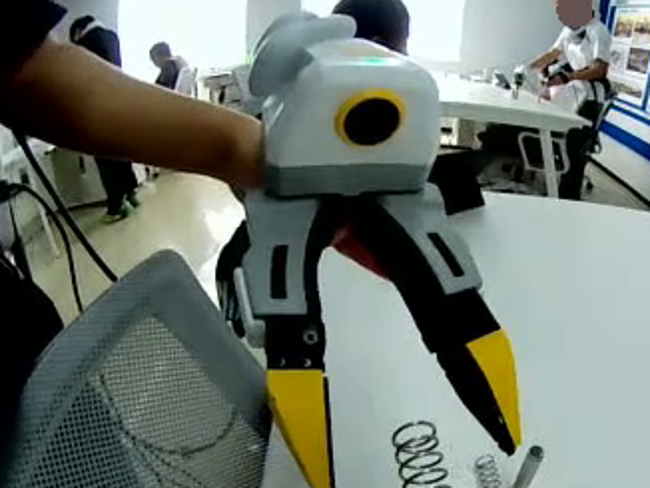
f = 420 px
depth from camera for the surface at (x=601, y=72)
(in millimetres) 2018 millimetres.
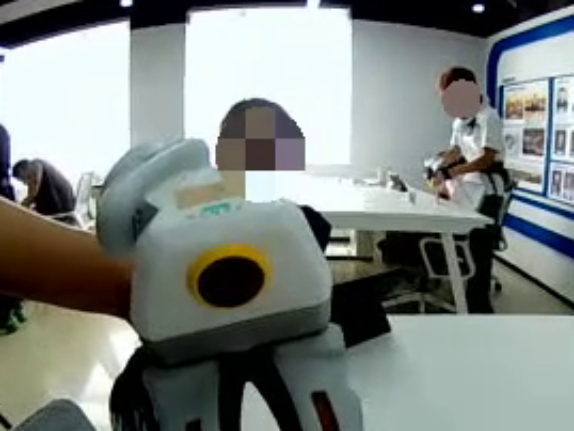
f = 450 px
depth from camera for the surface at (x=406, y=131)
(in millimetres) 4520 millimetres.
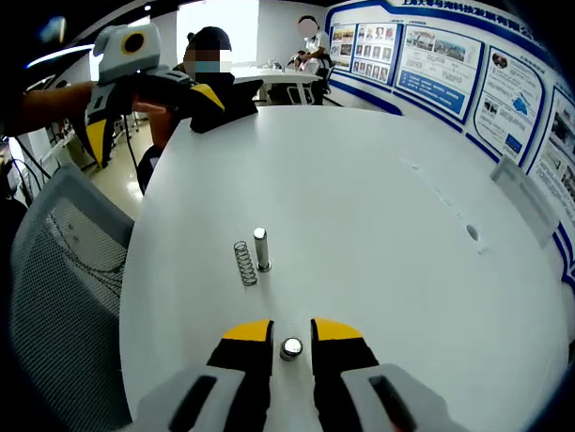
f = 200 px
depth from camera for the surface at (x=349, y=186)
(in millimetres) 326 millimetres.
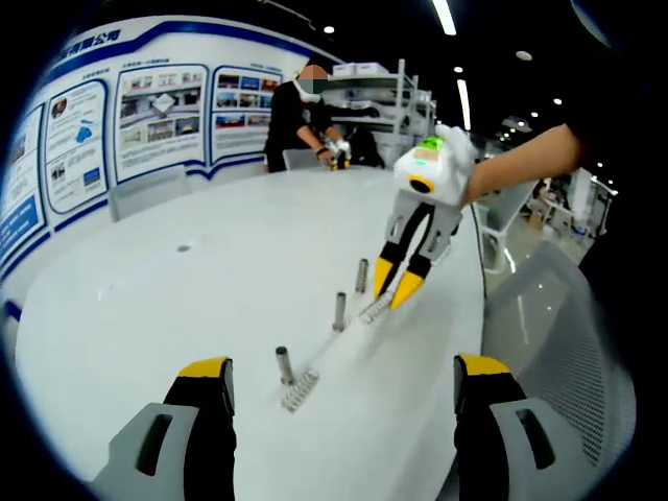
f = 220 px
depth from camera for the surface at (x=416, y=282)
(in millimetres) 225 millimetres.
